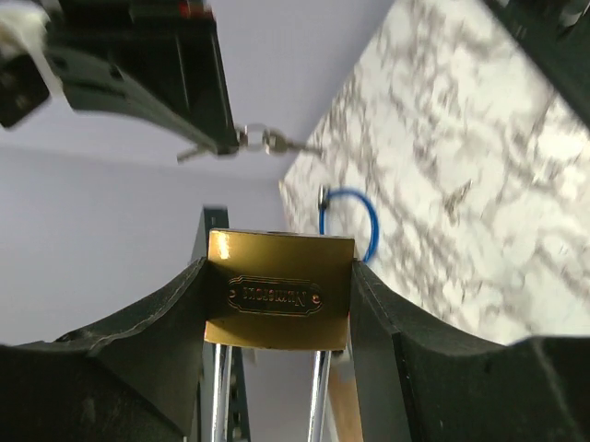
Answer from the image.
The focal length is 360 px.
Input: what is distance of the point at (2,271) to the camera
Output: about 72.8 cm
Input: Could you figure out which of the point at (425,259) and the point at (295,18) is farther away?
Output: the point at (295,18)
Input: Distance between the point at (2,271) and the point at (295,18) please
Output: about 80.0 cm
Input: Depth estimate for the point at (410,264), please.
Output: about 63.4 cm
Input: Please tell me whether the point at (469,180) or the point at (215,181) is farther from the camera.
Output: the point at (215,181)
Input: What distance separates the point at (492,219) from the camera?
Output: about 50.1 cm
